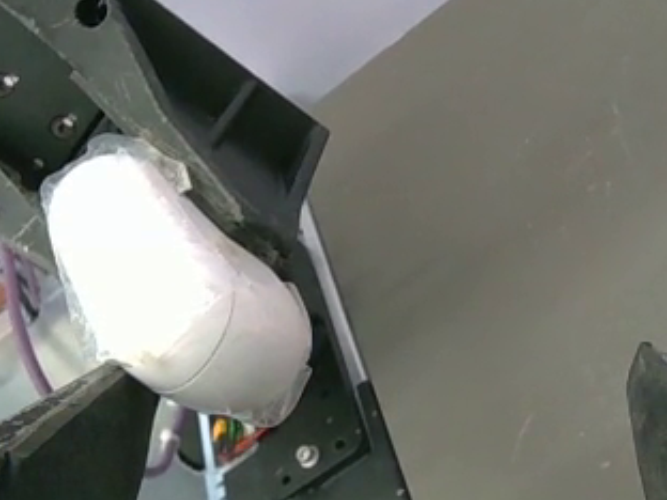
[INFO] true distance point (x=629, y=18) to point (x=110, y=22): 45.4 centimeters
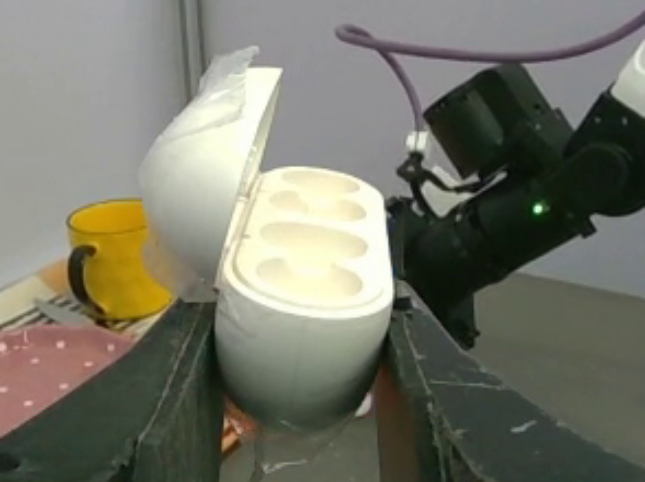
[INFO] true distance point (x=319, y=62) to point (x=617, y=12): 32.6 centimeters
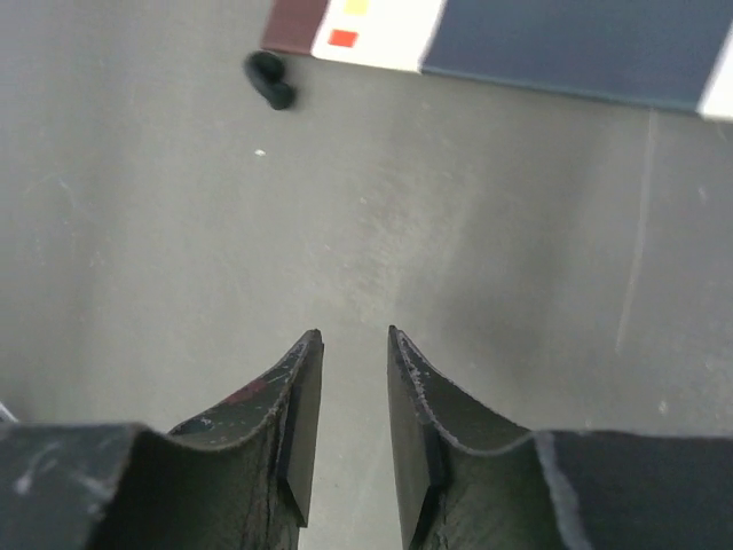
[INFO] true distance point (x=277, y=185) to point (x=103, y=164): 14.7 centimeters
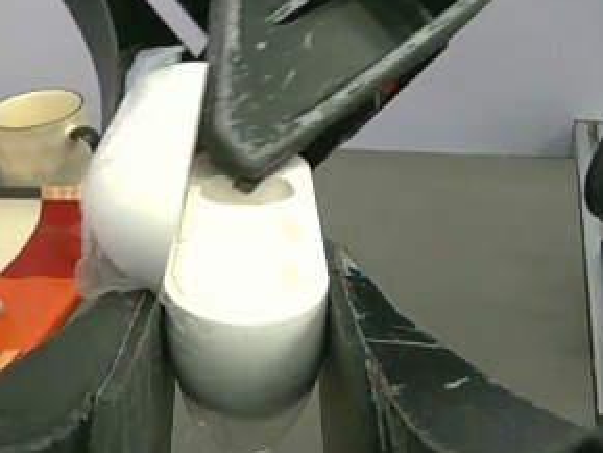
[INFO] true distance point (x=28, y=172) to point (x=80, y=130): 5.9 centimeters
